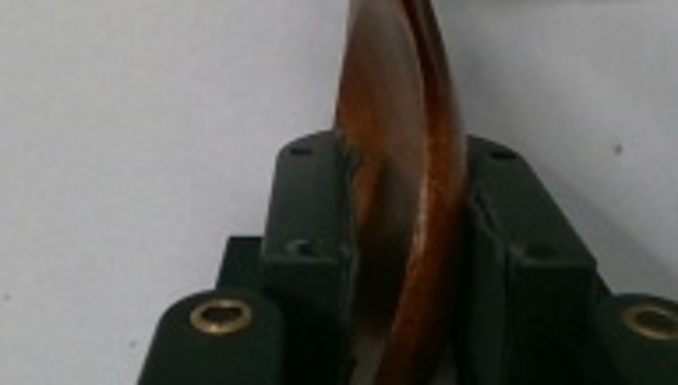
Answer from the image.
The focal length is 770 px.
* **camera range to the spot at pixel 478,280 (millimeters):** 77
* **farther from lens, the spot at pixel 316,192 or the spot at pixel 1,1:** spot at pixel 1,1
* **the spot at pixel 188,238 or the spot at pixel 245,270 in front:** spot at pixel 245,270
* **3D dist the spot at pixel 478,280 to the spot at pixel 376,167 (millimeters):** 21
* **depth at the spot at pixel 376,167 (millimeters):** 92
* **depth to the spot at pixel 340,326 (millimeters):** 71
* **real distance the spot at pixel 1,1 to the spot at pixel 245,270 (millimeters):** 95
